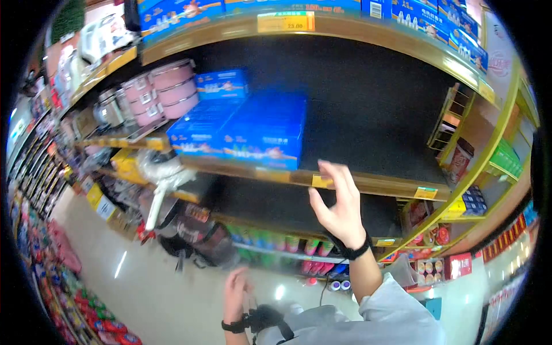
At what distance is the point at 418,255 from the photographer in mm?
928

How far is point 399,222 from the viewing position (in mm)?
681

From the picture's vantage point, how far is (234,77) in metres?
0.489

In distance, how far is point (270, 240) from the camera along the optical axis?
0.909 metres

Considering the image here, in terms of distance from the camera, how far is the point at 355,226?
0.883 feet

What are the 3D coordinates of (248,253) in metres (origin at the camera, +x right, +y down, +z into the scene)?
(-0.194, 0.558, 1.130)

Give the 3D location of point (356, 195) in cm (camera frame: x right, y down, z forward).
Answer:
(13.6, 3.9, 27.7)

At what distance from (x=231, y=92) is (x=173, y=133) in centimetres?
22.3

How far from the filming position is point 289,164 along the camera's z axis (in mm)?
426

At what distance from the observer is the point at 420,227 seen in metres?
0.577

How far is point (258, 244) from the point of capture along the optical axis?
0.964 meters

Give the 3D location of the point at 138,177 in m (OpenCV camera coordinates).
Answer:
(-0.557, 0.020, 0.558)

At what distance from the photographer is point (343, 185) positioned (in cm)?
26.6
